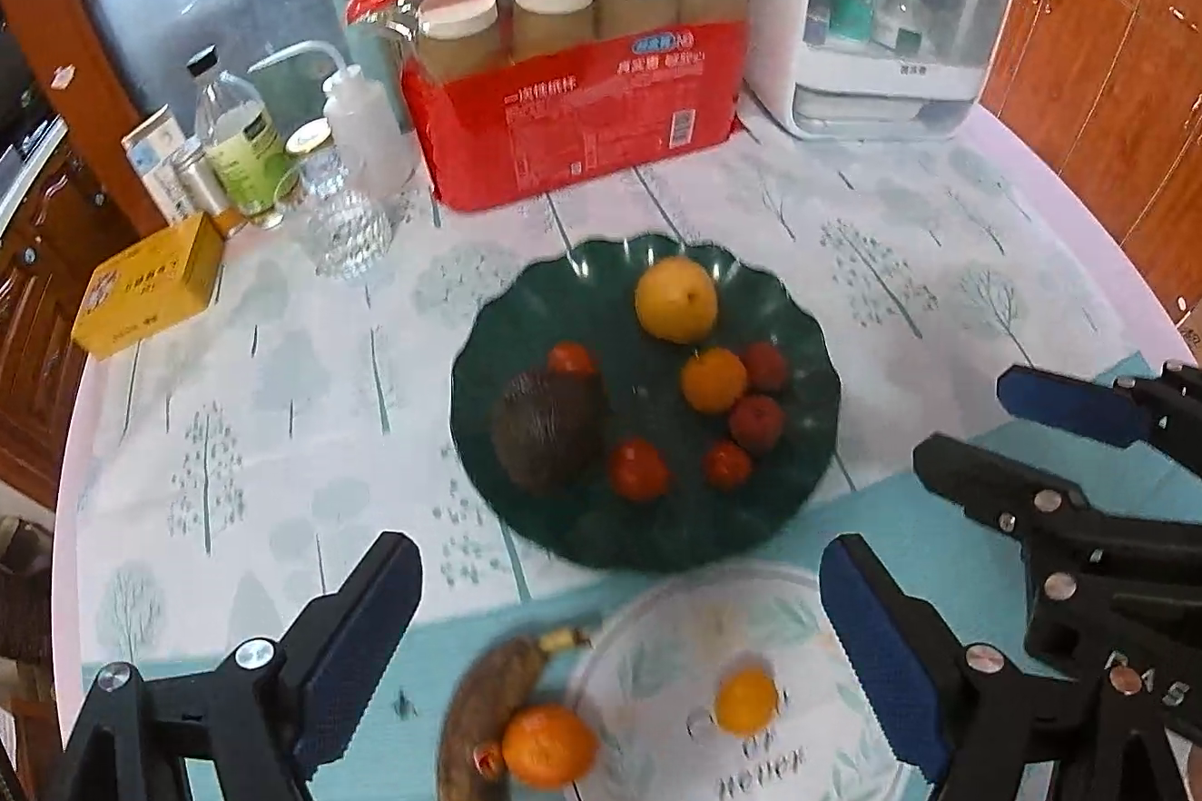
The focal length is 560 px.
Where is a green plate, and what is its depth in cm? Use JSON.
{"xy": [786, 494], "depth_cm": 30.5}
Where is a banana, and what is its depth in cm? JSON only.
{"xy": [477, 766], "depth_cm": 22.5}
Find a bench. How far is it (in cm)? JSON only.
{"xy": [255, 412], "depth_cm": 36.8}
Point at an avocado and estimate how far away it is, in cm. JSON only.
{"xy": [547, 432], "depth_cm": 29.5}
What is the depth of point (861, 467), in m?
0.332
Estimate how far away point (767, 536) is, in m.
0.287
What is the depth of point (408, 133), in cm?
51.1
